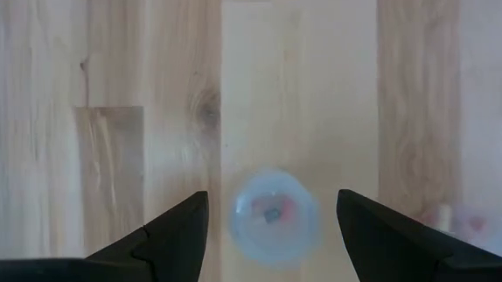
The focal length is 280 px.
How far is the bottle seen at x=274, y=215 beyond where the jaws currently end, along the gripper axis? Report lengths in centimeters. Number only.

4

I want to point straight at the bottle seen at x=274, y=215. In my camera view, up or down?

down

